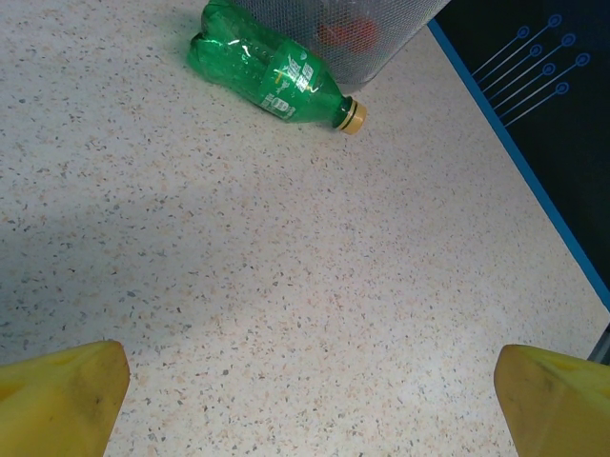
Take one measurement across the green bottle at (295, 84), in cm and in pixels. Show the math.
True size ~ 15.4 cm
Edges: (202, 30), (361, 123)
Size in pixels = sqrt((361 - 202)**2 + (123 - 30)**2) = 184 px
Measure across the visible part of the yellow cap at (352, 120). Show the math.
True size ~ 2.9 cm
Edges: (346, 133), (361, 104)
Size in pixels = sqrt((361 - 346)**2 + (133 - 104)**2) = 33 px
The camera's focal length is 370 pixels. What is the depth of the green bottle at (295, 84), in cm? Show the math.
Depth = focal length * true size / size in pixels = 370 * 15.4 / 184 = 31.0 cm
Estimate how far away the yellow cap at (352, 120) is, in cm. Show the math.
Depth = focal length * true size / size in pixels = 370 * 2.9 / 33 = 32.5 cm
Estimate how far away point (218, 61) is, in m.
0.292
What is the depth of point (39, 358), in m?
0.080
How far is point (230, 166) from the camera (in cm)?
29.5
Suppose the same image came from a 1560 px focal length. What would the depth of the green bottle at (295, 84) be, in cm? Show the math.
Depth = focal length * true size / size in pixels = 1560 * 15.4 / 184 = 130.6 cm
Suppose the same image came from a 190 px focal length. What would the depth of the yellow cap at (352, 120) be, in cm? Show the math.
Depth = focal length * true size / size in pixels = 190 * 2.9 / 33 = 16.7 cm
